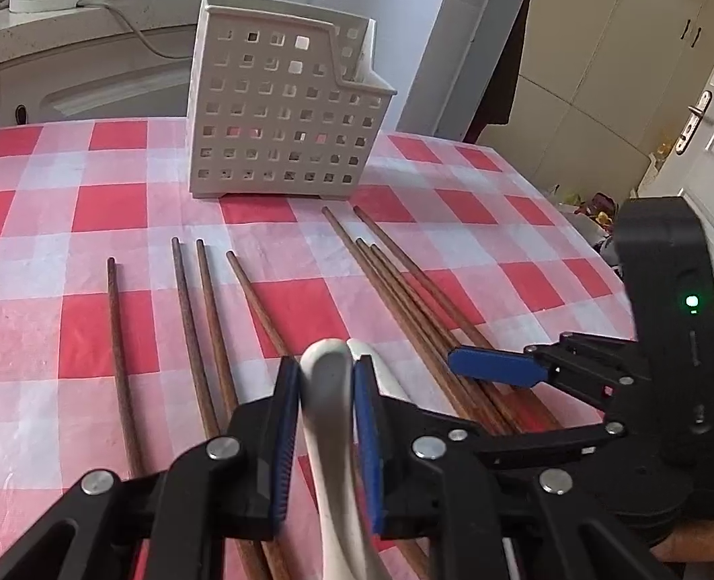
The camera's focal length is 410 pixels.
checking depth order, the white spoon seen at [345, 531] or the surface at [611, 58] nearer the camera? The white spoon seen at [345, 531], by the look of it.
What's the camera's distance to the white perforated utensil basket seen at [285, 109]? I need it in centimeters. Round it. It's roughly 27 cm from the lens.
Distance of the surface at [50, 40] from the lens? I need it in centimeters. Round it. 31 cm.
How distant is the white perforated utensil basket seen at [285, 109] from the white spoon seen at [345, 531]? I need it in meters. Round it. It's about 0.26 m.
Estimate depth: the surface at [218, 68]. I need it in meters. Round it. Looks like 0.22 m.
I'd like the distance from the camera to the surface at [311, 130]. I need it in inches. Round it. That's 11 in.
